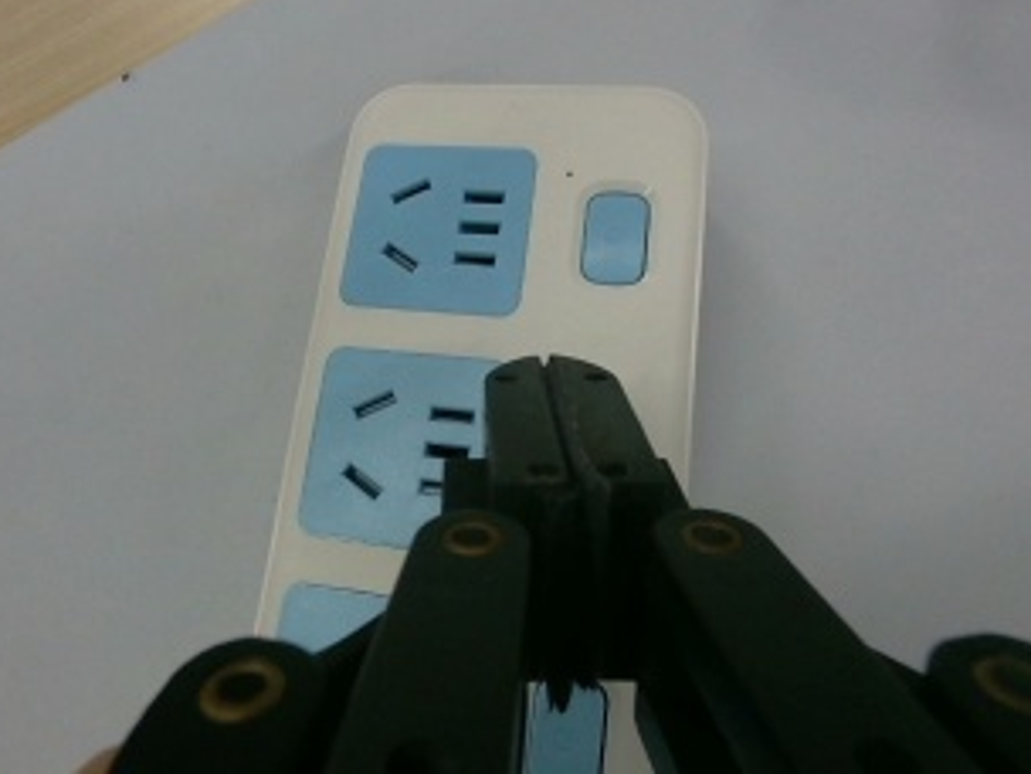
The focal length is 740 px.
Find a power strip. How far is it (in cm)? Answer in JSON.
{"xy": [517, 225], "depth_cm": 13.8}
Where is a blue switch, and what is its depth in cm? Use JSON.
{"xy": [618, 212], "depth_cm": 13.6}
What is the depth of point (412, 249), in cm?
14.0
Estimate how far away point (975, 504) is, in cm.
14.0
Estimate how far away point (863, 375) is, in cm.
15.0
